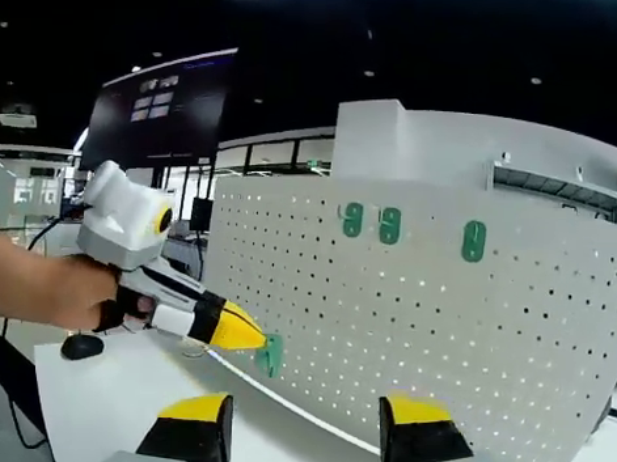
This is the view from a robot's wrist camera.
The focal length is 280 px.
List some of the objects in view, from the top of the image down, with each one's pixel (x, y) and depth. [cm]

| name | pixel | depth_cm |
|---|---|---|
| large black screen | [169, 114] | 62.2 |
| black computer monitor | [201, 217] | 277.3 |
| black computer mouse | [77, 346] | 39.6 |

